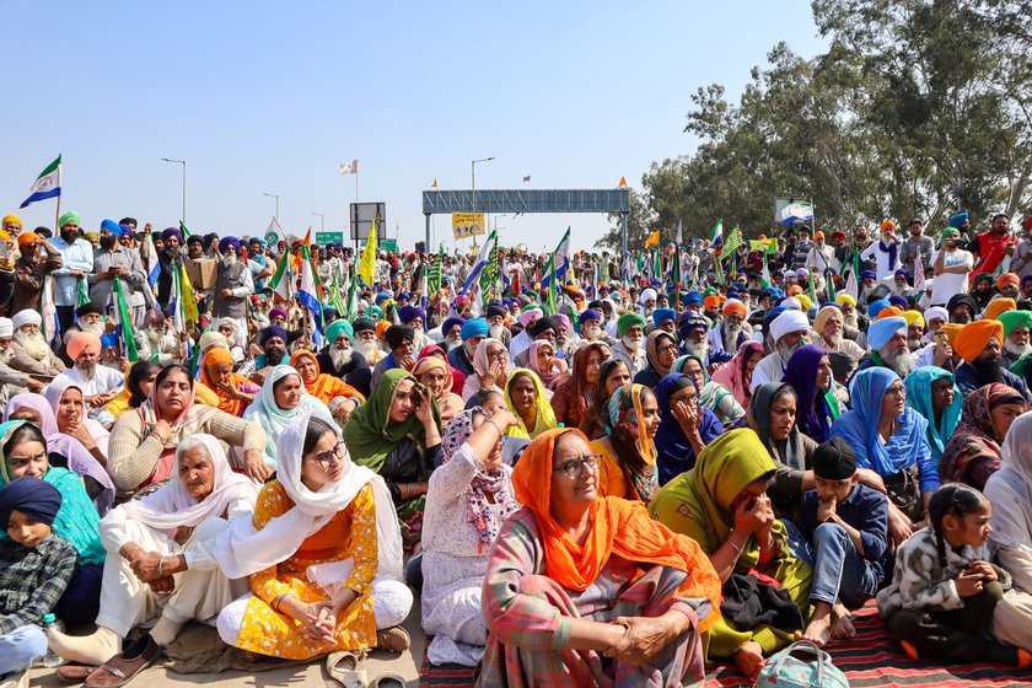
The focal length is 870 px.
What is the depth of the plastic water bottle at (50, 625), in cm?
346.7
